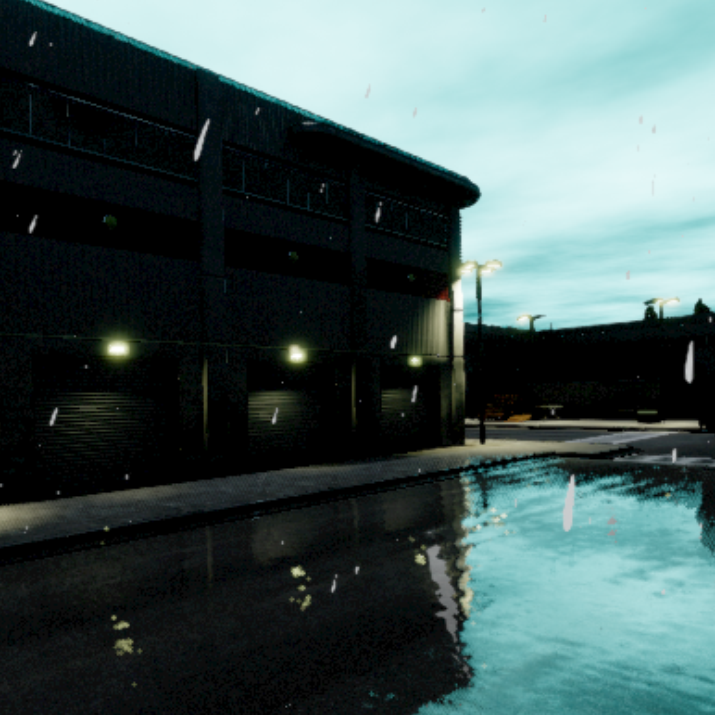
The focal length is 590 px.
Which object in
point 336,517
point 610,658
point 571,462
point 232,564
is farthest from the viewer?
point 571,462

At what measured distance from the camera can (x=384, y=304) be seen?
2920 centimetres

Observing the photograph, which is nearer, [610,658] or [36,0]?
[610,658]

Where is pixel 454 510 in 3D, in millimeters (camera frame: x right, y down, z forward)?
(2538, 4165, 16109)

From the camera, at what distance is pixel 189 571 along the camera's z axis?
10334 millimetres

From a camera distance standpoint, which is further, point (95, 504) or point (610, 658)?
point (95, 504)

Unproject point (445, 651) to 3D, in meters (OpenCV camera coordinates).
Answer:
(1.05, 3.61, 7.16)

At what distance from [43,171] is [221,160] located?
6.71 m

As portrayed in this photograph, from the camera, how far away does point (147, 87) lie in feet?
66.8

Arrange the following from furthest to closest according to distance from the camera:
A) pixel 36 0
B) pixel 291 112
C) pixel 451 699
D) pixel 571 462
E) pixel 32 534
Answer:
pixel 571 462, pixel 291 112, pixel 36 0, pixel 32 534, pixel 451 699

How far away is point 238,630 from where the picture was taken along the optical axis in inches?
301

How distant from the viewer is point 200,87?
21.8 meters

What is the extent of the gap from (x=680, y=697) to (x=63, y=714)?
626 centimetres

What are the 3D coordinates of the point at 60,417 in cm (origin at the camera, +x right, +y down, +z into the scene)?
(-932, 189, 1747)

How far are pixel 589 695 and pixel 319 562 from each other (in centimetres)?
577

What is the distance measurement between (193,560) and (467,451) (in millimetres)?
20878

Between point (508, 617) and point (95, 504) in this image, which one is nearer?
point (508, 617)

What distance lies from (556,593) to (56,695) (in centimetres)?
723

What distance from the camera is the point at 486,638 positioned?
7585 millimetres

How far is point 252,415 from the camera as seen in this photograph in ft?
76.0

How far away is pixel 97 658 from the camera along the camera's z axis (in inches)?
264

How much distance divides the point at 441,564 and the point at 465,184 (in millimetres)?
25506

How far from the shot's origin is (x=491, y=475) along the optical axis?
23.1 metres
